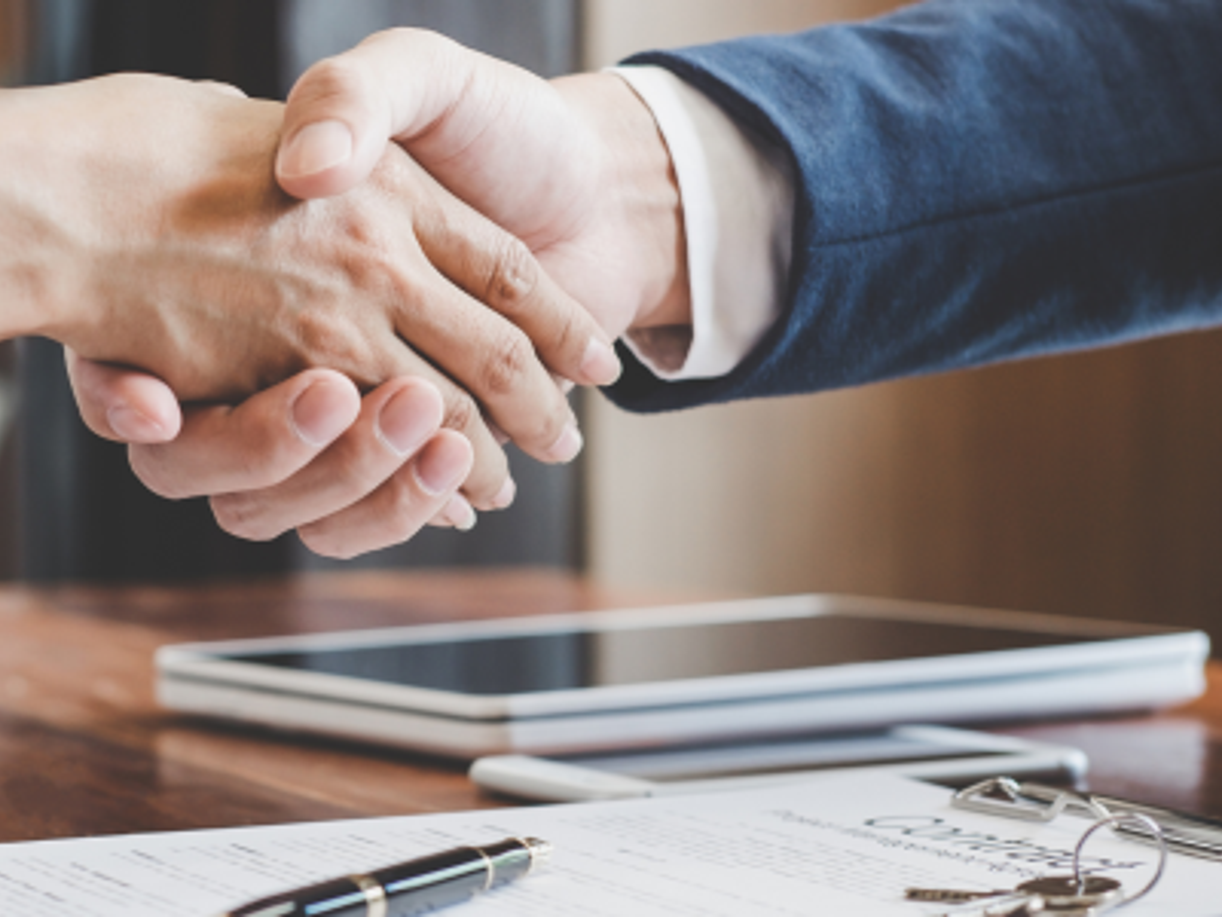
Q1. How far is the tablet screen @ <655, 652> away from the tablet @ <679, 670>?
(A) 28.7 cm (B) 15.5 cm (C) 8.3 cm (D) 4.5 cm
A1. (D) 4.5 cm

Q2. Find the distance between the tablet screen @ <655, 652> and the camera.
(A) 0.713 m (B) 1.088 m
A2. (A) 0.713 m

